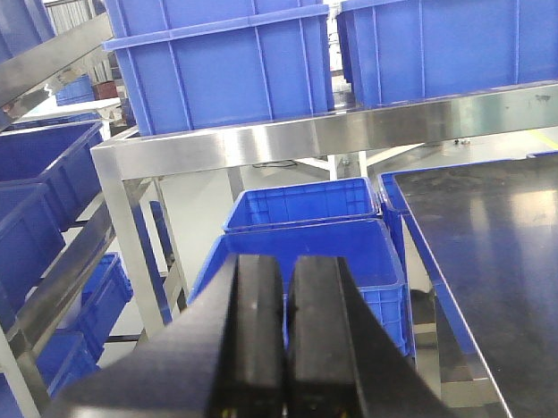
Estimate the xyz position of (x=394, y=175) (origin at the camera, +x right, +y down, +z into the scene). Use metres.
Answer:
(0.174, -0.051, 0.667)

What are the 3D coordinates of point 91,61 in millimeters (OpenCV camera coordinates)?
(-504, -399, 1168)

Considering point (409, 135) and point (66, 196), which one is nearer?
point (409, 135)

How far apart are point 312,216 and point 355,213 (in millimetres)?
140

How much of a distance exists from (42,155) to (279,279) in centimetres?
145.9

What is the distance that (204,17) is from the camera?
0.641m

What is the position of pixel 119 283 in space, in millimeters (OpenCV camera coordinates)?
(-501, 234, 1397)

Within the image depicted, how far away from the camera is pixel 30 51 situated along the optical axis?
937 millimetres

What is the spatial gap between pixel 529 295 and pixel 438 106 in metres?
0.330

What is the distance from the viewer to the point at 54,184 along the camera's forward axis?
3.525ft

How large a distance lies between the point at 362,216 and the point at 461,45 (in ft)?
1.869

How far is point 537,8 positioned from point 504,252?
0.412 m

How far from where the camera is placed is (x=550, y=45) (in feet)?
2.108

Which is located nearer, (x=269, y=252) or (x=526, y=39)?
(x=526, y=39)

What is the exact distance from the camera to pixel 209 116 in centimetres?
70.0

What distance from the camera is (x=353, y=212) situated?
144.9 cm

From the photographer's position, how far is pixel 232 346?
0.084 m

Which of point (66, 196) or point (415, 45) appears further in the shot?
point (66, 196)

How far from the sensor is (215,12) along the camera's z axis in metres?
0.636

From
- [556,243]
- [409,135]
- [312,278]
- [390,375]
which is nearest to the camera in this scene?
[390,375]

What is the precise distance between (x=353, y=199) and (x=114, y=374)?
1.398 meters

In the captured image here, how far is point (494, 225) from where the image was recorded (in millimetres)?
481

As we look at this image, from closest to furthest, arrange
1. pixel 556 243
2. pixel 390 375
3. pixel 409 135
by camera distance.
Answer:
pixel 390 375
pixel 556 243
pixel 409 135
